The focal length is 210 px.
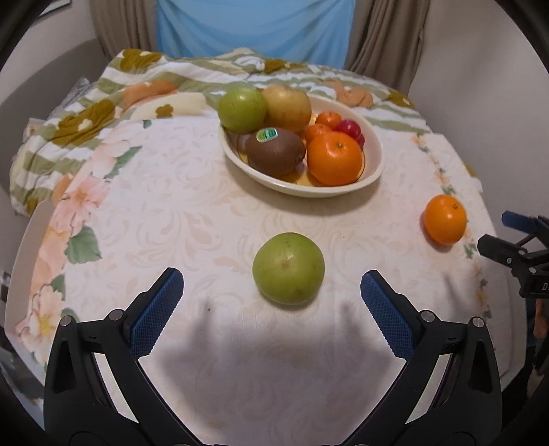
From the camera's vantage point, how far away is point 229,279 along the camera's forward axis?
0.539ft

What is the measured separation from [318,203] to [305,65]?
3.460ft

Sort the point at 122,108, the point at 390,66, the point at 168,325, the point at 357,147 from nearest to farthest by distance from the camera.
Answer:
1. the point at 168,325
2. the point at 357,147
3. the point at 122,108
4. the point at 390,66

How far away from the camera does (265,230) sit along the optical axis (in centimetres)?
19.2

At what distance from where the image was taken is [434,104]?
2.590 feet

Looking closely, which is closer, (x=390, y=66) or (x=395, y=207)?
(x=395, y=207)

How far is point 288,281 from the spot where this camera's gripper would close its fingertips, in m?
0.01

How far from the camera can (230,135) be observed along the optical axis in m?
0.23

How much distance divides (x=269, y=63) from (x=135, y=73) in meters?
0.68

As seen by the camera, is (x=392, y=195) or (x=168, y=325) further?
(x=392, y=195)

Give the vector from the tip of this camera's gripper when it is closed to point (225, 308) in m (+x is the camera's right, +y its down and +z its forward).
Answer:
(-0.037, 0.043, 0.020)

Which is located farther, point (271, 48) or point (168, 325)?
point (271, 48)

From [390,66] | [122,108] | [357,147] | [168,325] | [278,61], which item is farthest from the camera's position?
[390,66]

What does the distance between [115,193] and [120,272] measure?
10.5cm

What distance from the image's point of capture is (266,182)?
186 millimetres

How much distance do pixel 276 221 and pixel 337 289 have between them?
8.4 cm

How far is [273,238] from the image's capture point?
148 millimetres

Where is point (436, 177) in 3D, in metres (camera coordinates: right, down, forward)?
(0.259, -0.050, 0.259)

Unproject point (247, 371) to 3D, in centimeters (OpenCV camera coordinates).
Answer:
(-1.9, 12.0, 12.2)

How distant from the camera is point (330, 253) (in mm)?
182

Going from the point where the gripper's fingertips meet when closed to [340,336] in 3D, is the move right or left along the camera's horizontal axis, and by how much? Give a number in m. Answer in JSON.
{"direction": "right", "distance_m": 0.054}

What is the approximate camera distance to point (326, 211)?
0.21 m

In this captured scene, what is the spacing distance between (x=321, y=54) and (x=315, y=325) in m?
1.57

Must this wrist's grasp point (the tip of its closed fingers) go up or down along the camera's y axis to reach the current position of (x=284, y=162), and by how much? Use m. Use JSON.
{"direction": "up", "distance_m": 0.079}

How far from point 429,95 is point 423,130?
0.44 m

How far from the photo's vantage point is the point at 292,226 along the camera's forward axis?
19.6cm

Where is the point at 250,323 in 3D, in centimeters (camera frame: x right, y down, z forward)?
(-1.7, 8.7, 14.5)
